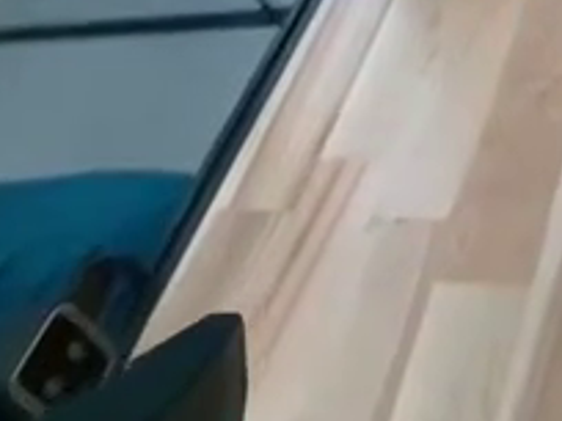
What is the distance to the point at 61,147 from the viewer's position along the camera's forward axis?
2055 millimetres

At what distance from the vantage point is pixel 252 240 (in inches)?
17.78

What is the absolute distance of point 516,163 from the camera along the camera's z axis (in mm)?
413

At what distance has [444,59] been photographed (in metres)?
0.487

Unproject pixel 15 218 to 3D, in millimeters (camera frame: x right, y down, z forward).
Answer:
(-200, 6, 716)

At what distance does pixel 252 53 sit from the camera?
1988 mm

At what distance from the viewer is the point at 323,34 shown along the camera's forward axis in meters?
0.550

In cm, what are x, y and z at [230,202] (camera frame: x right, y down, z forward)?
(-2.5, -0.4, 47.8)

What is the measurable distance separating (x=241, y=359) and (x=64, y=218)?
2.007 feet

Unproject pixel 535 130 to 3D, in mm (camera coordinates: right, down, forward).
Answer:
(125, -39, 423)

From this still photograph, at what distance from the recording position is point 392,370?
0.365 m

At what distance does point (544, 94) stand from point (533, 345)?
0.148m

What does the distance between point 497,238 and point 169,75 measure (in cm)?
174.8

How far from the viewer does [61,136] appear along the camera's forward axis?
2.082m

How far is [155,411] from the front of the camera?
3.13 inches

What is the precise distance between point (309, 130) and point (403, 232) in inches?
4.08
